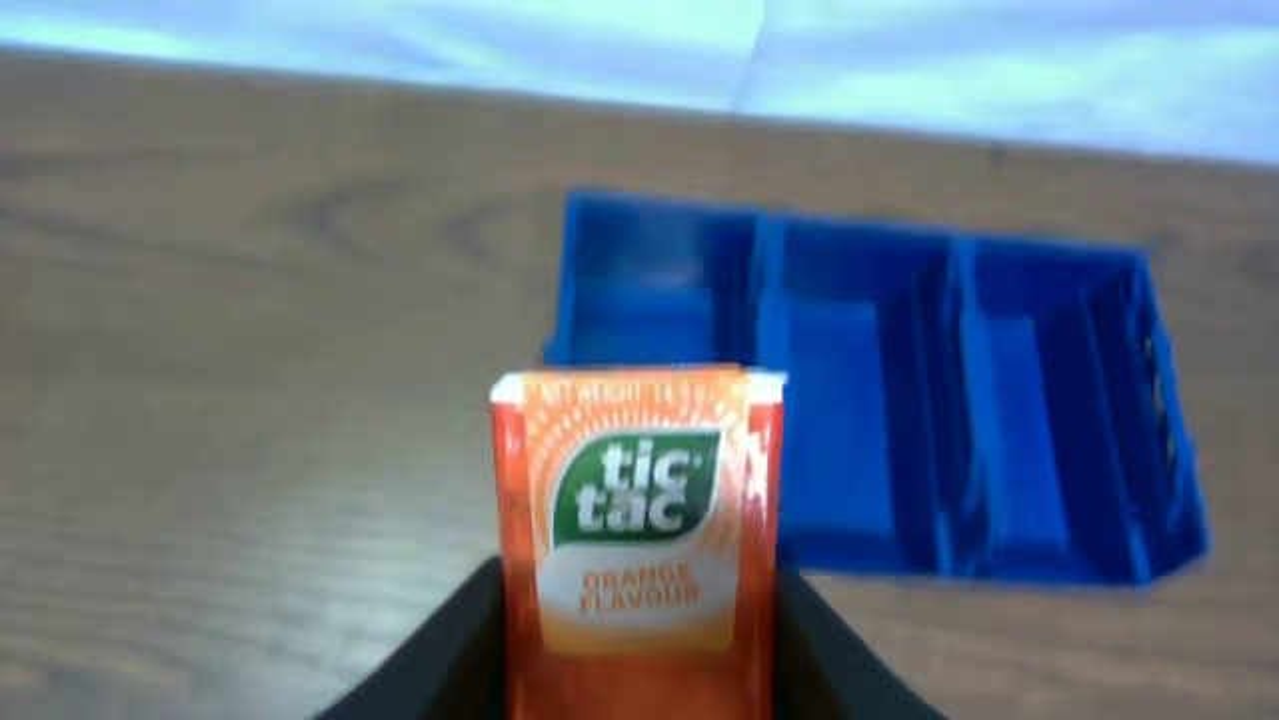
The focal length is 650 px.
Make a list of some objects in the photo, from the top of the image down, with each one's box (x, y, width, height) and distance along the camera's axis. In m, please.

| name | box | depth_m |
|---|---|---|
| white cloth | [0, 0, 1279, 164] | 0.369 |
| blue plastic tray | [546, 192, 661, 394] | 0.303 |

